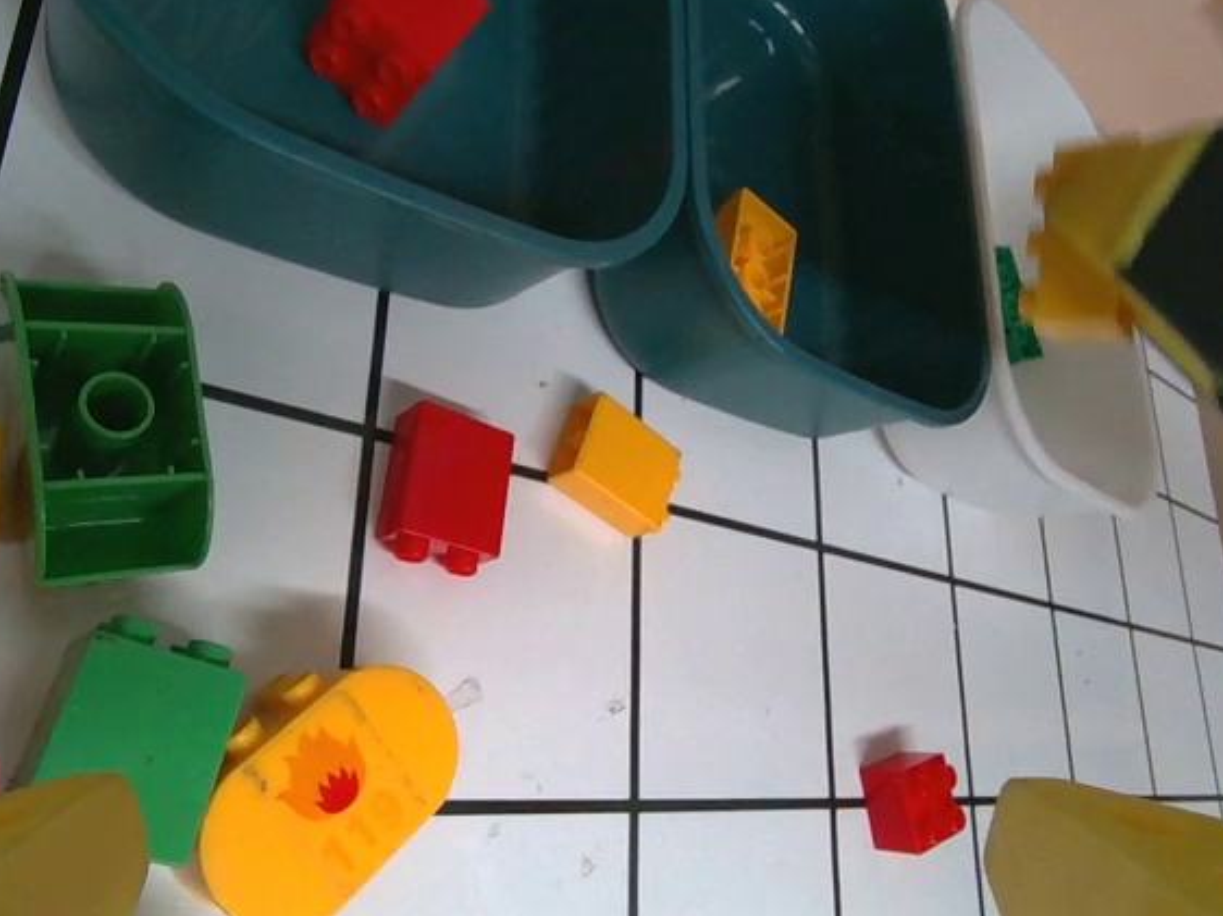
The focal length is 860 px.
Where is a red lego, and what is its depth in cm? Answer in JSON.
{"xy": [442, 505], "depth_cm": 23.3}
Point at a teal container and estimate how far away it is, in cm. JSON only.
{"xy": [536, 164], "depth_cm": 28.7}
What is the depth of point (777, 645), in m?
0.325
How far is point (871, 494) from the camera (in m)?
0.383
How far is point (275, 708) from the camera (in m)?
0.191
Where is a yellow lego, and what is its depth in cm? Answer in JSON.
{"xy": [612, 462], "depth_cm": 27.4}
